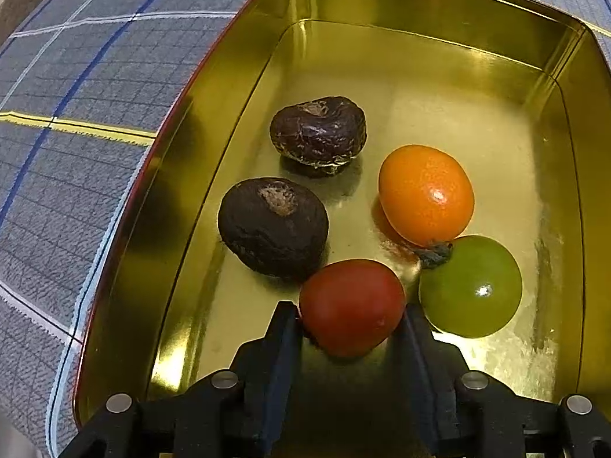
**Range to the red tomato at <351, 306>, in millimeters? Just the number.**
102

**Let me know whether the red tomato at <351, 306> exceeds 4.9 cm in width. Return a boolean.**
False

